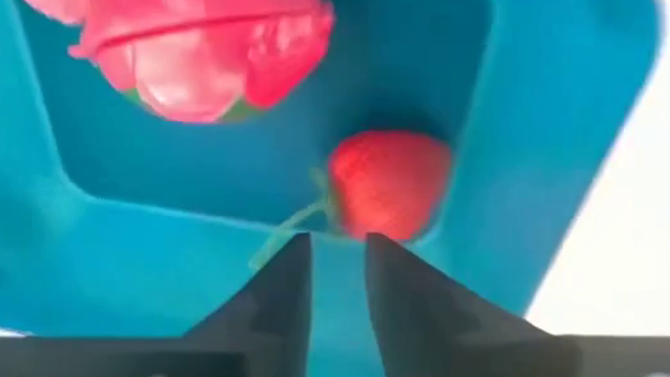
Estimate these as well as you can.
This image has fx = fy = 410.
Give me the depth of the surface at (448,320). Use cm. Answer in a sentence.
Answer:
The surface at (448,320) has a depth from the camera of 6.4 cm.
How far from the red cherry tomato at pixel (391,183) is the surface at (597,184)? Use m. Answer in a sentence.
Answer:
distance from the surface at (597,184) to the red cherry tomato at pixel (391,183) is roughly 0.083 m
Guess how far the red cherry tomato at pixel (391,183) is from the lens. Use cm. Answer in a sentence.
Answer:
The distance from the camera to the red cherry tomato at pixel (391,183) is 13.7 cm.
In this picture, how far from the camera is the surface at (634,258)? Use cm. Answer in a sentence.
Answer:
The surface at (634,258) is at a depth of 17.6 cm.
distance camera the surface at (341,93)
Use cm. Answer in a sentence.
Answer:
Looking through the camera, the surface at (341,93) is about 14.9 cm away.
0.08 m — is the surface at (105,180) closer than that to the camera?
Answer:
No.
